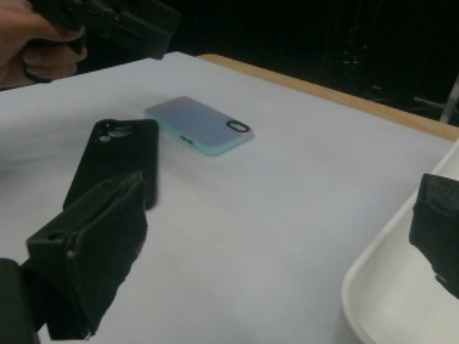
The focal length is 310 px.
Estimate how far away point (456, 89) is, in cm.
145.4
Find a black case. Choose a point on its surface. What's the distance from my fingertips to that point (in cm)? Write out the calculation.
Where the fingertips would meet: pixel (270, 189), depth ≈ 11.2 cm
Black case: pixel (116, 158), depth ≈ 32.2 cm
Forward = object depth - fingertip depth = 32.2 - 11.2 = 21.0 cm
Right of the fingertips ≈ -14.2 cm
Down from the fingertips ≈ -2.0 cm
Distance = sqrt(forward^2 + right^2 + down^2) = sqrt(21.0^2 + (-14.2)^2 + (-2.0)^2) = 25.4 cm
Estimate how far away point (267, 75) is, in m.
0.627
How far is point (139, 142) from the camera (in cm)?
34.7
